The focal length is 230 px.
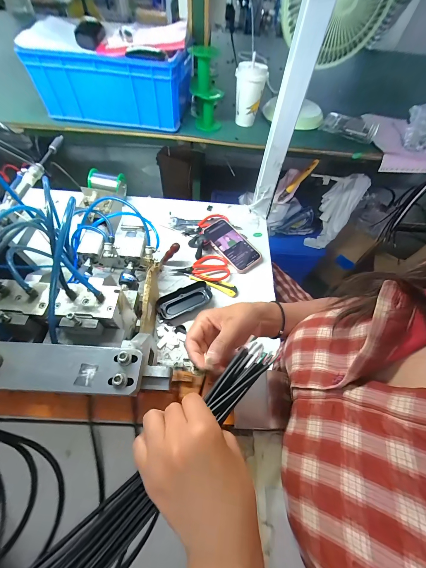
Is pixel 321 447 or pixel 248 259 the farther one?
pixel 248 259

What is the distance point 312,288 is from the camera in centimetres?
129.9

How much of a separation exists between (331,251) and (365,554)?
1132 millimetres

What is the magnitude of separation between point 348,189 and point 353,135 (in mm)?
258

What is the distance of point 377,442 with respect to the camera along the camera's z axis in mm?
166

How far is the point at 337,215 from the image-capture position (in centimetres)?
90.1

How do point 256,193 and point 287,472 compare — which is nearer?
point 287,472

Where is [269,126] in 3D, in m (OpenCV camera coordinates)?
(0.149, -0.415, 0.603)

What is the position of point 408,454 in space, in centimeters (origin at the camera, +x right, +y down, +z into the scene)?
(12.7, 11.1, 14.8)

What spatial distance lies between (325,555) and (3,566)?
281mm

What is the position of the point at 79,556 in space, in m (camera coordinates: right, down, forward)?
(-0.092, 0.186, 0.156)

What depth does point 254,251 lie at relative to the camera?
21.49 inches

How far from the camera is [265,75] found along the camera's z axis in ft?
1.72

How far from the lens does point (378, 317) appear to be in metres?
0.19

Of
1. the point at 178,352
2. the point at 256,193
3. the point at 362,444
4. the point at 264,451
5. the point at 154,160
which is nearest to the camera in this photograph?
the point at 362,444

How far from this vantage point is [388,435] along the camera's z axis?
16.2 centimetres

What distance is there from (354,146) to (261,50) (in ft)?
2.21

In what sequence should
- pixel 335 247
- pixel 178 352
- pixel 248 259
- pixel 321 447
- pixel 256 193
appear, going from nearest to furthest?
1. pixel 321 447
2. pixel 178 352
3. pixel 248 259
4. pixel 256 193
5. pixel 335 247

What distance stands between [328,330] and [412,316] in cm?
8.6

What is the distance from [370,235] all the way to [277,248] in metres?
0.41

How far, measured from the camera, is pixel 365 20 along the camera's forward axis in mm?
490

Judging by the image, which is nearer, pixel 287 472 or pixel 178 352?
pixel 287 472

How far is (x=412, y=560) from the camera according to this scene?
13.1 centimetres
